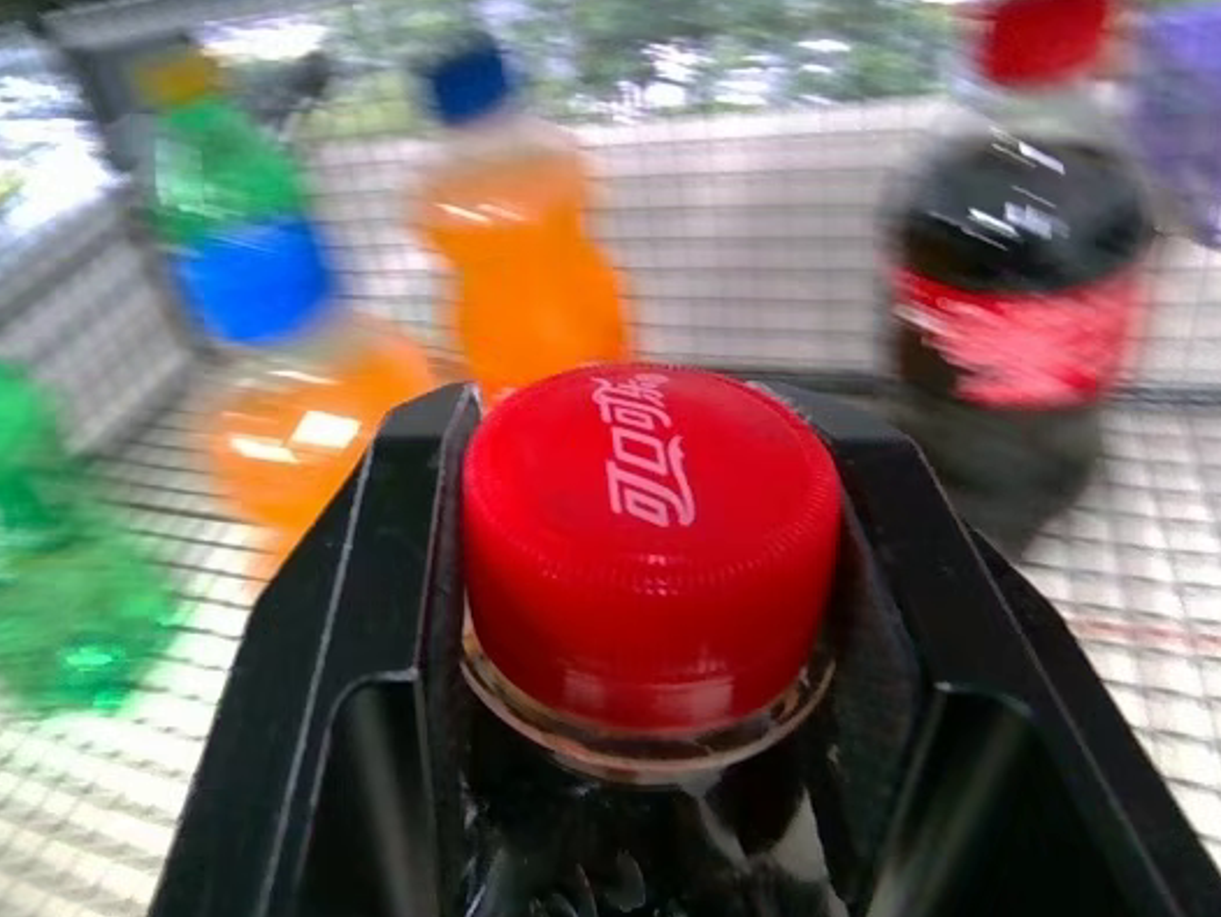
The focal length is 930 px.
Tell me how wide the red cap @ (x=653, y=537) is. Reply in plain English. Answer: Probably around 2.7 cm.
How far from the camera would you say the red cap @ (x=653, y=537) is? Reply in plain English. Answer: The depth is 6.6 cm.
